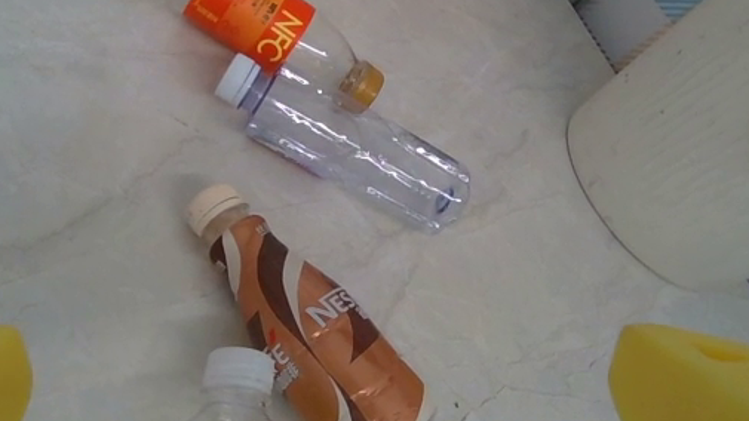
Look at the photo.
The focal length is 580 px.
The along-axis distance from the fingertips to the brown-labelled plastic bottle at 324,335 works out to 13.8 cm.
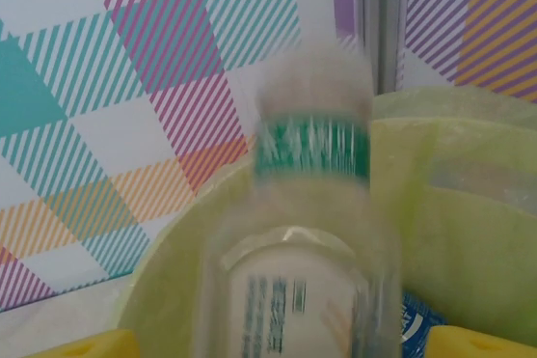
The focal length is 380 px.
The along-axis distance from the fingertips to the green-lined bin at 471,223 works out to 15.8 cm.
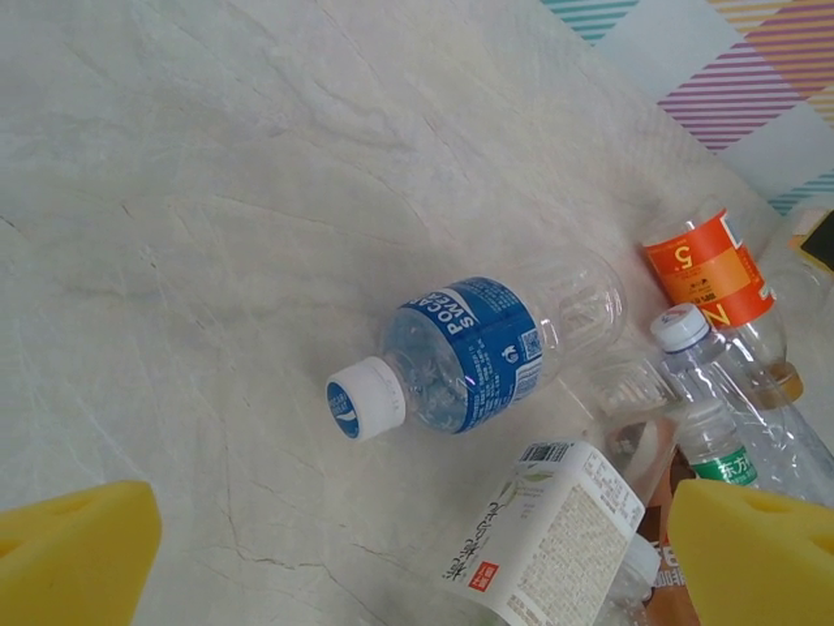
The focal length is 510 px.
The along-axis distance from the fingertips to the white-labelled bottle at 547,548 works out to 6.3 cm.
